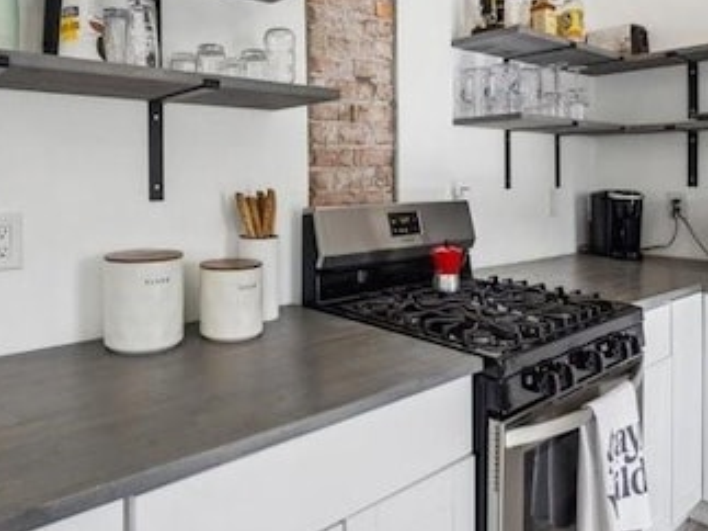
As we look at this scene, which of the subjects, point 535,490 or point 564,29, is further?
point 564,29

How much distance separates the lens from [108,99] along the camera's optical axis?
1368mm

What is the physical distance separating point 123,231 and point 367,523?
847 millimetres

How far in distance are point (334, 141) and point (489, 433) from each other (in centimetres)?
98

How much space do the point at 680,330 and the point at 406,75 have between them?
4.21ft

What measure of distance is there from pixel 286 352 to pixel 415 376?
1.02ft

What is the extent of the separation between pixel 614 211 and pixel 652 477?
1207 mm

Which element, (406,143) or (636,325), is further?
(406,143)

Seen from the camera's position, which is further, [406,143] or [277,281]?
[406,143]

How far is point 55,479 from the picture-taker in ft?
2.63

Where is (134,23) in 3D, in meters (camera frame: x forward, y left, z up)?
(1.23, 0.49, 0.54)

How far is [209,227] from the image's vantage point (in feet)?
5.30

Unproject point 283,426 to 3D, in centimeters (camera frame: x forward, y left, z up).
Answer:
(100, 12, -25)

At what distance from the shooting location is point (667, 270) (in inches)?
103

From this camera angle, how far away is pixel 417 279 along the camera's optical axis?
2071mm

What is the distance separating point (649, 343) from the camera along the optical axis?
2067 millimetres

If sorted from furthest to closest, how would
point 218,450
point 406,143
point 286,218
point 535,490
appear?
point 406,143, point 286,218, point 535,490, point 218,450

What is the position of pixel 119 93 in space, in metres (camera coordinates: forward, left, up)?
(1.33, 0.56, 0.41)

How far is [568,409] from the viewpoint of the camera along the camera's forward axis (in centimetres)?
154

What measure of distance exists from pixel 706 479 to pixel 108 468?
2301mm

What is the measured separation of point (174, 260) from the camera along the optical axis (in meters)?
1.33

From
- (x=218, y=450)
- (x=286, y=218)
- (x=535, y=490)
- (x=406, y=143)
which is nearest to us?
(x=218, y=450)

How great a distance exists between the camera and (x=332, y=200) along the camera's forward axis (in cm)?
193
